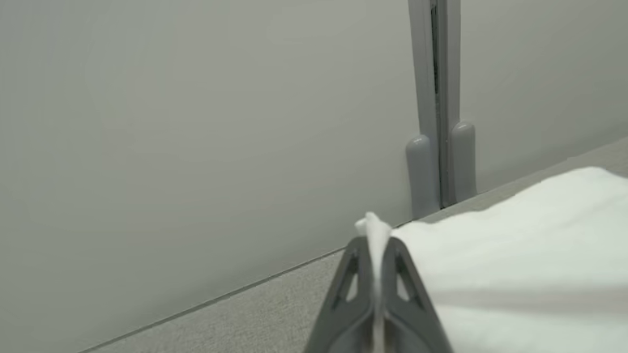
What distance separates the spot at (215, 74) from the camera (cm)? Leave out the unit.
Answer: 37.4
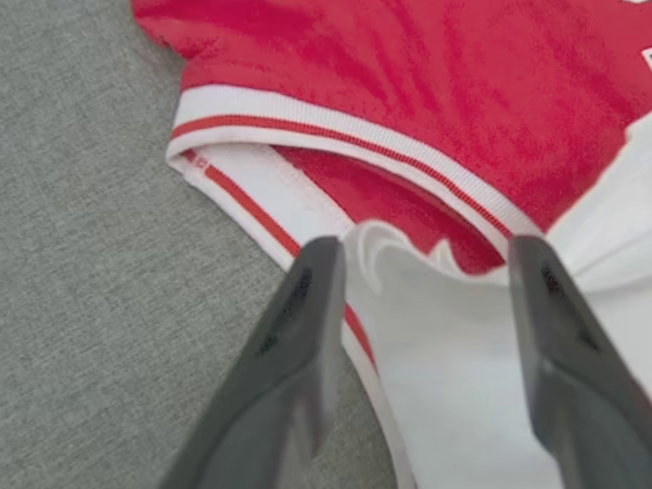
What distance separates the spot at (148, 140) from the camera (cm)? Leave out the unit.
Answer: 20.9
